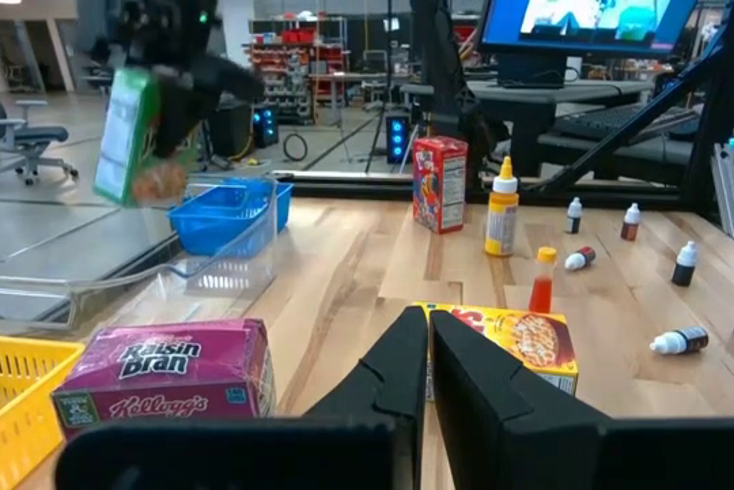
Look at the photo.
the pink Raisin Bran mini box at x=188, y=369 is the destination; in depth from the camera, the yellow bin at x=7, y=369 goes closer
The photo shows the yellow bin at x=7, y=369, relative to the pink Raisin Bran mini box at x=188, y=369, on the left.
Gripper direction (vertical, image) to get away from the pink Raisin Bran mini box at x=188, y=369: up.
